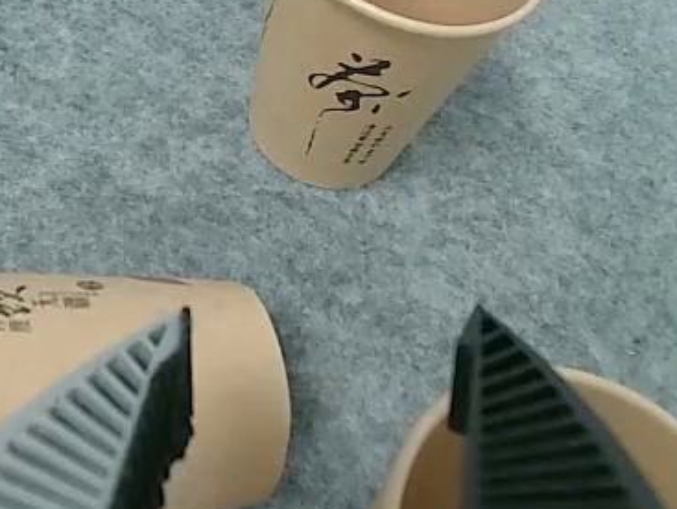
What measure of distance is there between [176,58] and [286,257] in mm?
69

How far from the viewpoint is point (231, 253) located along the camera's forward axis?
0.732 feet

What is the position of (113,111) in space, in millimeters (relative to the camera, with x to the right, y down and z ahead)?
(-62, -39, 225)

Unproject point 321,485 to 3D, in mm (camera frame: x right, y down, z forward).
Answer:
(-4, 56, 211)

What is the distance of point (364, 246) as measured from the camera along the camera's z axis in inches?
9.37

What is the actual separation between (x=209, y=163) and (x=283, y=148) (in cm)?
2.1

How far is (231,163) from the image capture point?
0.232 metres

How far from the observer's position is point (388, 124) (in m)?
0.216

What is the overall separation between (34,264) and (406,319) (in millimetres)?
100

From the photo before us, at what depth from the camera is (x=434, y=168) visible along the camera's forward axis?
0.256 metres

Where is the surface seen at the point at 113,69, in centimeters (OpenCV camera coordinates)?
(-6.4, -5.3, 23.1)

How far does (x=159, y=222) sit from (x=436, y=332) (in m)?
0.082

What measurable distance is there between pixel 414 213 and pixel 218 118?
6.3cm

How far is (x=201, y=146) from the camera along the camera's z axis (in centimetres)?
23.1

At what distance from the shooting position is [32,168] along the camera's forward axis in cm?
21.0

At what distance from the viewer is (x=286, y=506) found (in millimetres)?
206

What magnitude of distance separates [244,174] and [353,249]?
0.037 m

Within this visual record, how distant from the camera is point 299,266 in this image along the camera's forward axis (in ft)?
0.753
